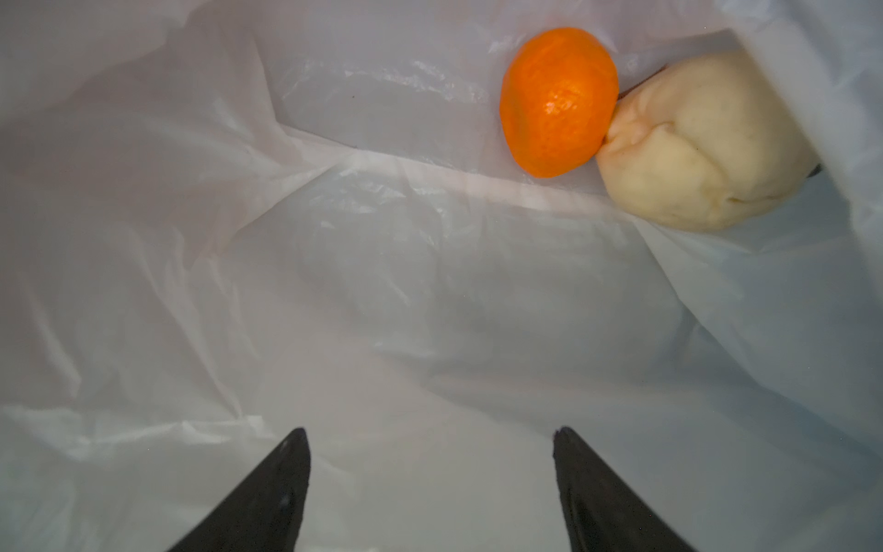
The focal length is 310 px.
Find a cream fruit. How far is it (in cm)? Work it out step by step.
Position in the image: (707, 143)
Endpoints: (650, 78), (743, 220)
Span in the image = √((743 - 650)² + (220 - 78)²) = 170 px
Actual span ≈ 7.2 cm
Distance from the camera = focal length · actual span / span in the image = 310 · 7.2 / 170 = 13.1 cm
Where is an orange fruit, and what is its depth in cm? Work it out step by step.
Position in the image: (559, 100)
Endpoints: (501, 86), (611, 119)
Span in the image = √((611 - 501)² + (119 - 86)²) = 115 px
Actual span ≈ 5.6 cm
Distance from the camera = focal length · actual span / span in the image = 310 · 5.6 / 115 = 15.1 cm
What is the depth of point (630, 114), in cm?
14.2
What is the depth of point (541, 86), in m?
0.14
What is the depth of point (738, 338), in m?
0.17
